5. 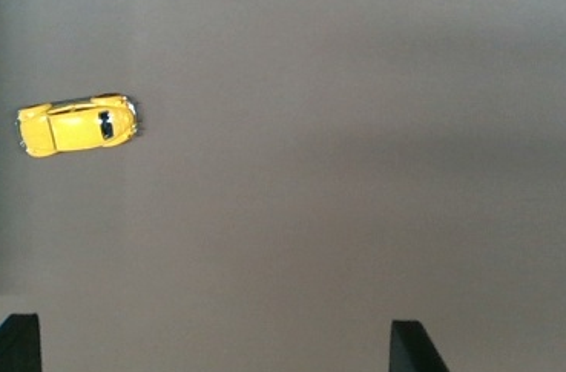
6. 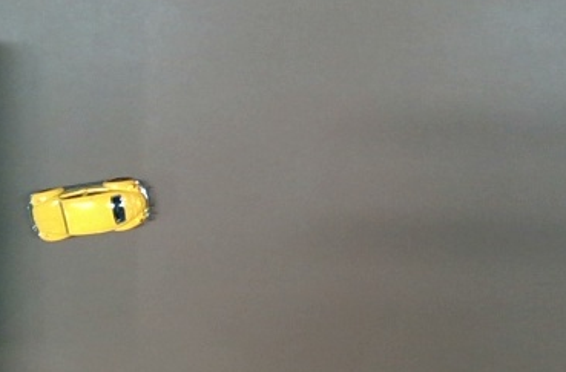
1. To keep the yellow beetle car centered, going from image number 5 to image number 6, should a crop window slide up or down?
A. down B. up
A
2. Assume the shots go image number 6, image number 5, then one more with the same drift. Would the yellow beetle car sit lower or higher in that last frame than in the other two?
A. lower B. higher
B
